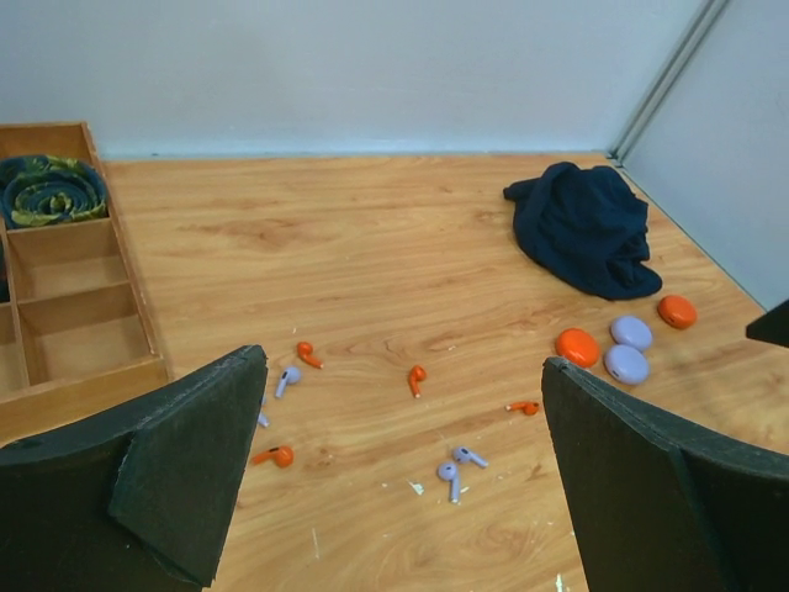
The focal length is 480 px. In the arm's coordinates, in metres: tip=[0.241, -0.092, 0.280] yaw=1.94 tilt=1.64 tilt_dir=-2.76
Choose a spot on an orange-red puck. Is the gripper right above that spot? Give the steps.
Orange-red puck: at (576, 345)
Going straight down, the gripper lands at: (314, 582)
Gap right in the image ≈ 0.254 m
Gap up in the image ≈ 0.249 m
Image right, in the arm's axes = (cos(yaw), sin(yaw)) = (cos(1.94), sin(1.94)) = (-0.361, 0.933)
Image up, in the arm's axes = (-sin(yaw), cos(yaw)) = (-0.933, -0.361)
Move = gap right × image right + gap up × image up = 0.254 × (-0.361, 0.933) + 0.249 × (-0.933, -0.361) = (-0.324, 0.147) m
Goal = tip + move = (0.241, -0.092) + (-0.324, 0.147) = (-0.083, 0.055) m
Length of the move = √((-0.324)² + 0.147²) = 0.356 m
Lined up (within 0.02 m)? 0.356 ≥ 0.02, so no
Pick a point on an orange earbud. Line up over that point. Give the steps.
Orange earbud: at (305, 348)
Going straight down, the gripper lands at: (314, 582)
Gap right in the image ≈ -0.038 m
Gap up in the image ≈ 0.194 m
Image right, in the arm's axes = (cos(yaw), sin(yaw)) = (cos(1.94), sin(1.94)) = (-0.361, 0.933)
Image up, in the arm's axes = (-sin(yaw), cos(yaw)) = (-0.933, -0.361)
Move = gap right × image right + gap up × image up = -0.038 × (-0.361, 0.933) + 0.194 × (-0.933, -0.361) = (-0.167, -0.105) m
Goal = tip + move = (0.241, -0.092) + (-0.167, -0.105) = (0.074, -0.197) m
Length of the move = √((-0.167)² + (-0.105)²) = 0.197 m
Lined up before moving (within 0.02 m)? 0.197 ≥ 0.02, so no
